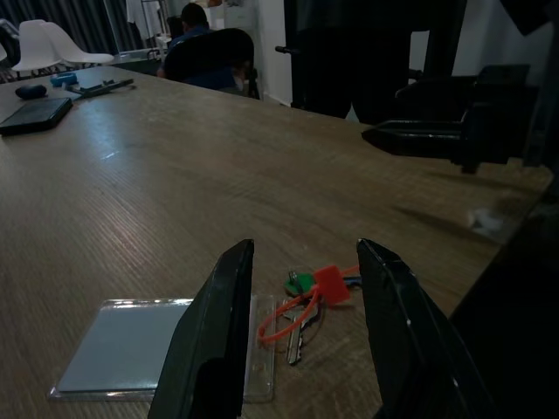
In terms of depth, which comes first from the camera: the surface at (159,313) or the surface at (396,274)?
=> the surface at (396,274)
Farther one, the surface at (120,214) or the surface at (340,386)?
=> The surface at (120,214) is deeper.
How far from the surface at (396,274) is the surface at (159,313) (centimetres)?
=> About 17.2 centimeters apart.
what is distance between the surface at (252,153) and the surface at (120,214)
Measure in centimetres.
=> Roughly 17.2 centimeters in a straight line.
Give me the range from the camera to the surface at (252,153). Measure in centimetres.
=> Its depth is about 43.0 centimeters.
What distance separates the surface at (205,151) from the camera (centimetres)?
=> Somewhere near 44.2 centimeters.
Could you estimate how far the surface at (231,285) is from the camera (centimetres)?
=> It's 8.2 centimeters away.
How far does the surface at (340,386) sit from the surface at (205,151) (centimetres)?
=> It's about 33.6 centimeters.
